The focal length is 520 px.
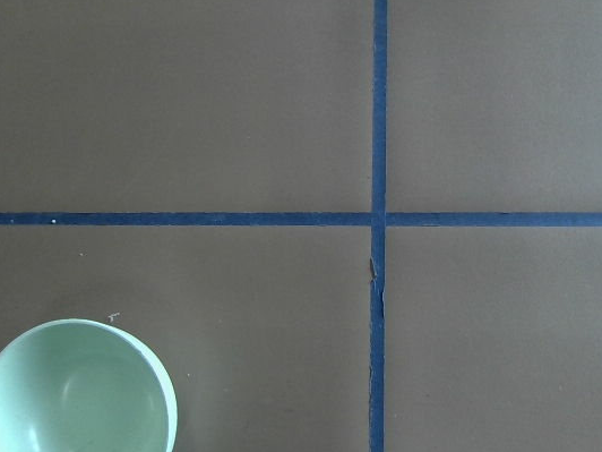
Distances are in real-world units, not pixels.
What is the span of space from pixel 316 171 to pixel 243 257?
0.276 feet

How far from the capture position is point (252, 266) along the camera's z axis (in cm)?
39.1

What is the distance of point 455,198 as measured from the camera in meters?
0.375

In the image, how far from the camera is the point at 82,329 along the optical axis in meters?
0.357

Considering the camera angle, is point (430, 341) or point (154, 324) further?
point (154, 324)

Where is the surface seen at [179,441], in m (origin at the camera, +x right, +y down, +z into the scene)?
(-0.089, 0.157, 0.387)

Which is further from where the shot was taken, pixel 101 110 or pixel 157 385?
pixel 101 110

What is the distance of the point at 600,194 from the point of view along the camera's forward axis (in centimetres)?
36.1

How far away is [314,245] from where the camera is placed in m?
0.387

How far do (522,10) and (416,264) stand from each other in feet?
0.671

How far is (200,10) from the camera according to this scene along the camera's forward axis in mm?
418

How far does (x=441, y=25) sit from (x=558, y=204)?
0.158 meters

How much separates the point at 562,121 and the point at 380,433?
0.846 feet

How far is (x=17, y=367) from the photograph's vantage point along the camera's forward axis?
14.22 inches

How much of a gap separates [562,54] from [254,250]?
0.882 feet

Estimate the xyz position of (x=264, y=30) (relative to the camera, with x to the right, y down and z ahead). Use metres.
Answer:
(-0.028, -0.152, 0.409)

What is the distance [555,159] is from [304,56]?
0.200 m

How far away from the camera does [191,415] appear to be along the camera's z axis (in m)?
0.387

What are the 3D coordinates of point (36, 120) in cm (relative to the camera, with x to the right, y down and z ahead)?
(-21.1, -8.4, 42.8)

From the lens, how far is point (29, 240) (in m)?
0.419

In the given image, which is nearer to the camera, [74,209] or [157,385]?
[157,385]
